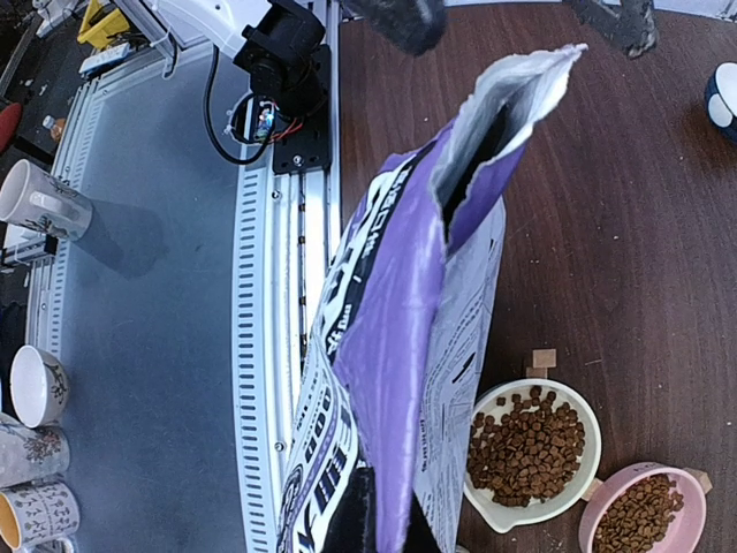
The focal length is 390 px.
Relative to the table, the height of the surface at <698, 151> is 0.0 centimetres.
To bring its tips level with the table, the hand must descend 27.5 centimetres.
